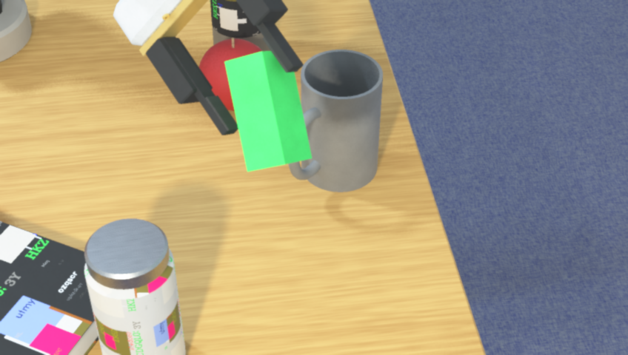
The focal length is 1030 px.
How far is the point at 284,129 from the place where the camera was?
0.618 metres

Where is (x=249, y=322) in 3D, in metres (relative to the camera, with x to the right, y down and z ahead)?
(-0.051, 0.116, 0.819)

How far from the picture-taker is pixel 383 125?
1.001 m

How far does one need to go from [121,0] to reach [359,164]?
31.4cm

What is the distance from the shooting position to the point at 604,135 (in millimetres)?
2338

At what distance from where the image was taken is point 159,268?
2.293ft

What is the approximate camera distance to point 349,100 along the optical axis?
85.9 cm

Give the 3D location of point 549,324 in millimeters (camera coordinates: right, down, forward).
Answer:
(445, 277, 1934)

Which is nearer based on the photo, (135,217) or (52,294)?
(52,294)

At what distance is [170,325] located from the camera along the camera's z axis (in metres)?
0.738

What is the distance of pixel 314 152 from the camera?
2.986 ft

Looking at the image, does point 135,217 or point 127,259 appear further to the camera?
point 135,217

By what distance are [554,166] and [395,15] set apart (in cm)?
67.1

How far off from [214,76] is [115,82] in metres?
0.131

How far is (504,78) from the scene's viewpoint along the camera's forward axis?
249.3cm

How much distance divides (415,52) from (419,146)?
35.9 centimetres

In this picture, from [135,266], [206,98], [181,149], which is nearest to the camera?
[206,98]

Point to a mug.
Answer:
(341, 120)
